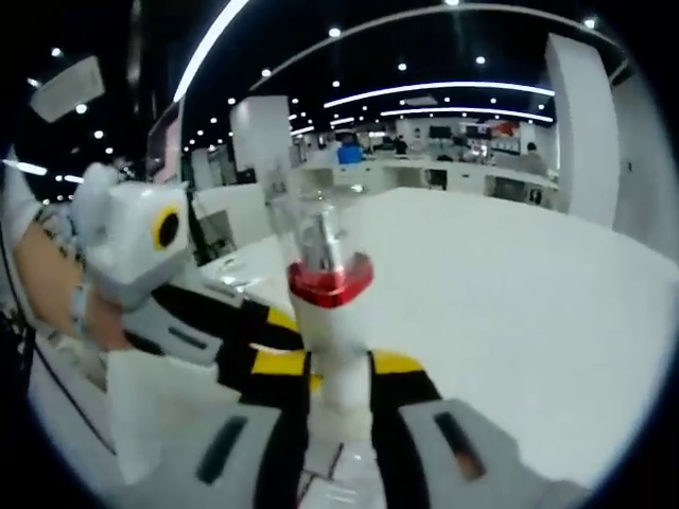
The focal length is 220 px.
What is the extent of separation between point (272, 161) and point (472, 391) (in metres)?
4.749

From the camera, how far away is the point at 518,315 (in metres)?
0.205

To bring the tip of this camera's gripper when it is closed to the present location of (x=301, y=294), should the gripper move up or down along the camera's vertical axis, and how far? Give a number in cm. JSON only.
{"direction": "up", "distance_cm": 3.6}

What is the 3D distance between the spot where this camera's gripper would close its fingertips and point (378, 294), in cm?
17.1

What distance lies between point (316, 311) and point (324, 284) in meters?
0.014

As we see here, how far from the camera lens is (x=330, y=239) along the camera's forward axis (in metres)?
0.096

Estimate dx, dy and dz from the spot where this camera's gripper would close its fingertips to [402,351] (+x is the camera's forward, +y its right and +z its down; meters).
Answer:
(0.074, 0.052, 0.043)

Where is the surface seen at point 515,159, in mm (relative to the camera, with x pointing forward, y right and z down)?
(2270, 2553, -1367)

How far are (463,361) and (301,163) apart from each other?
153.93 inches

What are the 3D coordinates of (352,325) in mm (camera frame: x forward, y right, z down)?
(106, 6, 35)

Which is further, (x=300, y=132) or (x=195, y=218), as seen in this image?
(x=300, y=132)

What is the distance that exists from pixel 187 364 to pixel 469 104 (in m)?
5.907

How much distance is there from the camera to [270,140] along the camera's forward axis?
4020 millimetres

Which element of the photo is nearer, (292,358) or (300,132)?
(292,358)

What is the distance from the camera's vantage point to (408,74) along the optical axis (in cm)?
318.3

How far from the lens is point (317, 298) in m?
0.099

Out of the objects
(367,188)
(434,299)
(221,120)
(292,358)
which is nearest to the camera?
(292,358)

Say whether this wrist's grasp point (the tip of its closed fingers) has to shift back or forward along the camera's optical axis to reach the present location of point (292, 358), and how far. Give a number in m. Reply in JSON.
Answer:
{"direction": "back", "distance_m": 0.032}

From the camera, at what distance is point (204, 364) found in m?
0.093

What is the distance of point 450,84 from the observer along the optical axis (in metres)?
3.062

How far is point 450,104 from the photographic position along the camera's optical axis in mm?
3894

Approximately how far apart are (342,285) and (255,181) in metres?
4.662

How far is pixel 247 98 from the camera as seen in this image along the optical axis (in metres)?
3.403

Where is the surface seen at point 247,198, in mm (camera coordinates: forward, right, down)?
(1864, -840, -497)

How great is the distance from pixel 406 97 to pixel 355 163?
10.698 feet

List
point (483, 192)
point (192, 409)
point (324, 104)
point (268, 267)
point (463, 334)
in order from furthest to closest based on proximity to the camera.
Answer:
point (324, 104) > point (483, 192) > point (268, 267) > point (463, 334) > point (192, 409)

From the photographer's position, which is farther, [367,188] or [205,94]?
[205,94]
